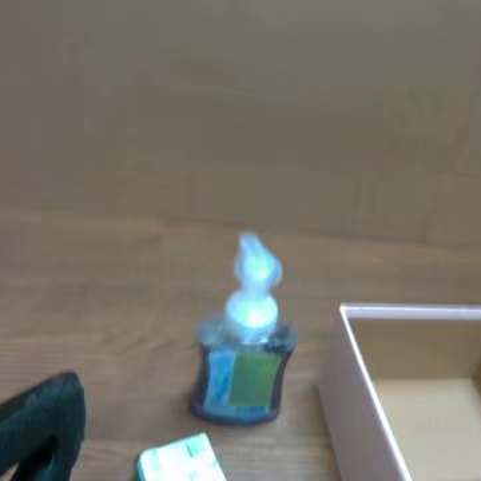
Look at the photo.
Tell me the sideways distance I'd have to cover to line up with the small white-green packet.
Maybe 8.7 cm left.
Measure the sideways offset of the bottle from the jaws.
4.0 cm left.
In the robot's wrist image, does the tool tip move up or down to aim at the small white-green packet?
Shift down.
